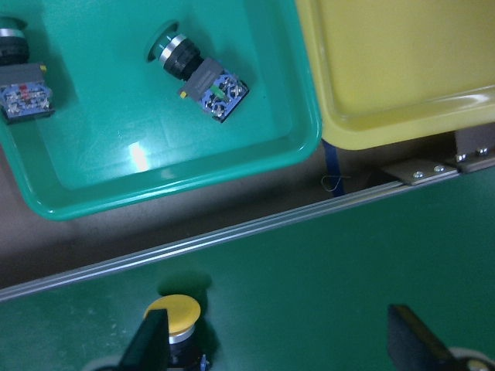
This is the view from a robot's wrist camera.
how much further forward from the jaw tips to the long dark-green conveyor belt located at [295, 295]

The long dark-green conveyor belt located at [295, 295] is 4 inches ahead.

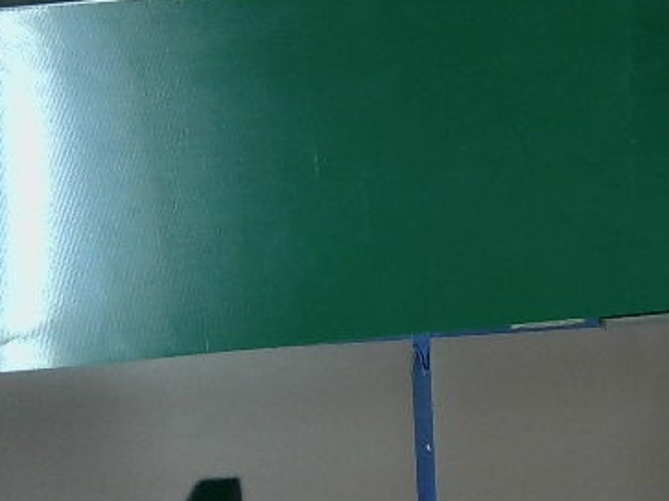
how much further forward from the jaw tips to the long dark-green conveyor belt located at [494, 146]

The long dark-green conveyor belt located at [494, 146] is 8 inches ahead.

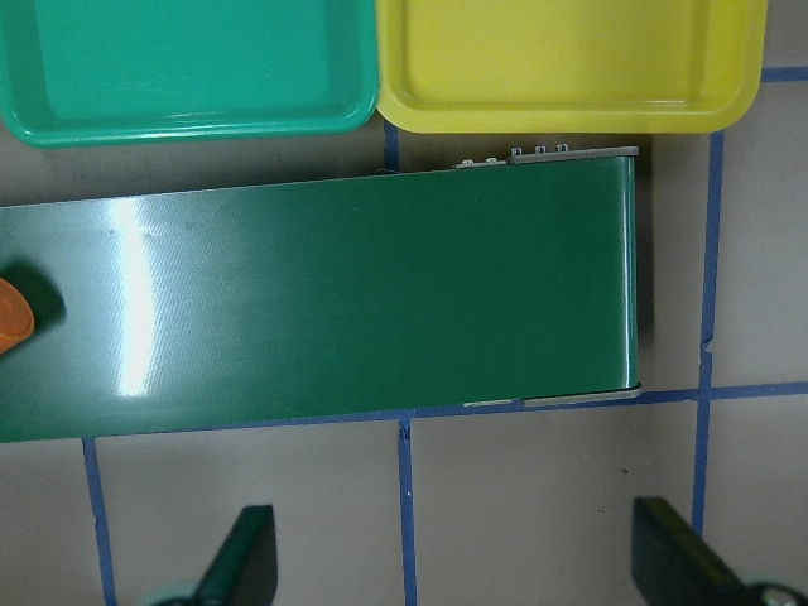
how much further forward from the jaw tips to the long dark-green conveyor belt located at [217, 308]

The long dark-green conveyor belt located at [217, 308] is 8 inches ahead.

